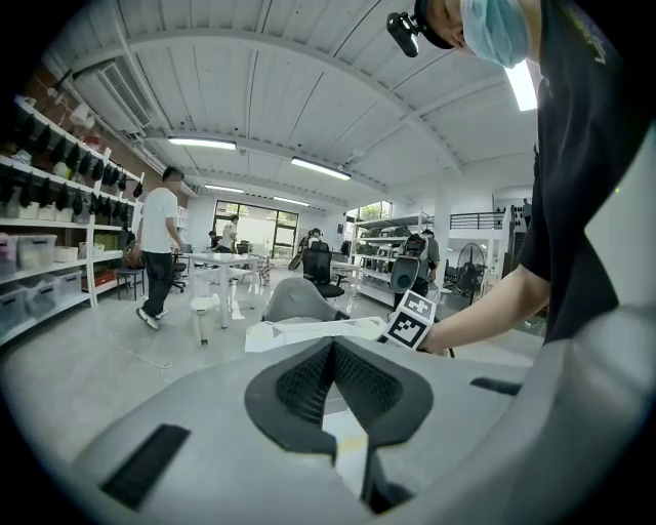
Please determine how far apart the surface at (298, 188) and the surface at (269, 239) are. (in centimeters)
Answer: 190
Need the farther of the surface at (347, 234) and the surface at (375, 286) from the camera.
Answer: surface at (347, 234)
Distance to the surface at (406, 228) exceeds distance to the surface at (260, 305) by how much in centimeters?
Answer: 58
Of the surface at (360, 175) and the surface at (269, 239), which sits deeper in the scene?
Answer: surface at (269, 239)
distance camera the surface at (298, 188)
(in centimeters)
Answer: 461
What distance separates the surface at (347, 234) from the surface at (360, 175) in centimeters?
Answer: 221
